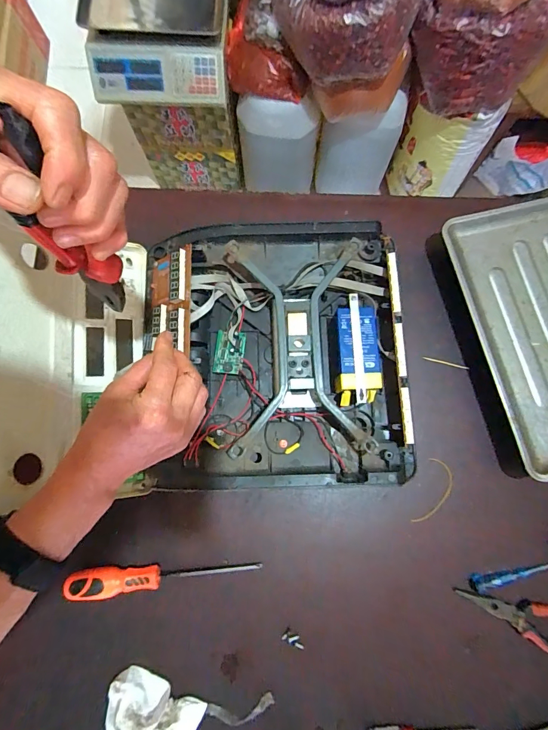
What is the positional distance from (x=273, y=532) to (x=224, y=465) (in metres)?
0.112

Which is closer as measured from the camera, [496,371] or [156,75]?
[496,371]

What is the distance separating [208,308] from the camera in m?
0.449

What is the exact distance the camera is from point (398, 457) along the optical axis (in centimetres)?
44.1

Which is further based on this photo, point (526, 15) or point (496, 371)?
point (526, 15)

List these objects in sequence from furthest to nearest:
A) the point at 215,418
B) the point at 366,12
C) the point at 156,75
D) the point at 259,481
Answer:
the point at 156,75 → the point at 366,12 → the point at 215,418 → the point at 259,481

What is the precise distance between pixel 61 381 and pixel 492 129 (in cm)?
120.9

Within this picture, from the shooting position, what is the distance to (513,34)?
792 millimetres

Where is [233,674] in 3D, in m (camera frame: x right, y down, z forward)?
(-0.047, 0.362, 0.435)

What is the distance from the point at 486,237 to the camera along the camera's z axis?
1.639 feet

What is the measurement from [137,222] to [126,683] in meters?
0.560

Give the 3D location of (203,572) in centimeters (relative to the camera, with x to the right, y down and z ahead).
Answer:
(-8.5, 24.8, 44.5)

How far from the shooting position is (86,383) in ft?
1.517

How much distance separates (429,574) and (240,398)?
316 mm

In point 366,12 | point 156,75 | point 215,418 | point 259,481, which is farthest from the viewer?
point 156,75

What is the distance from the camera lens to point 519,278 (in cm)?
49.7

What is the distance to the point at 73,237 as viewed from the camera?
222mm

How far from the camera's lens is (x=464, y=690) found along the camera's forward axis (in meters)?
0.433

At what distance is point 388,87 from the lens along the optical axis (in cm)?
91.9

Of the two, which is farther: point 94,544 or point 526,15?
point 526,15

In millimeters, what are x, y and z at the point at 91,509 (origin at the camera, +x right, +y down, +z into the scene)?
(-152, 120, 310)

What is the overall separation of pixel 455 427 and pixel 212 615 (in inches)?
15.15

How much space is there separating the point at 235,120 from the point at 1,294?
3.094ft
